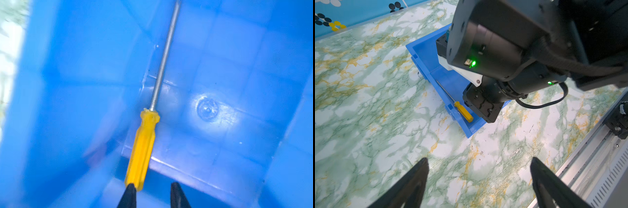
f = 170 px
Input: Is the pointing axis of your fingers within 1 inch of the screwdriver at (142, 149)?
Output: yes
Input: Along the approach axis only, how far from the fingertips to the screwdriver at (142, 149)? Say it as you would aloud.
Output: two inches
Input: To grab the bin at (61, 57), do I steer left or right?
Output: left
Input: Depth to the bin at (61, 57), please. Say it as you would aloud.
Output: two inches
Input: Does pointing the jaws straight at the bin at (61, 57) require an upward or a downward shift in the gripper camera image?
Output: up
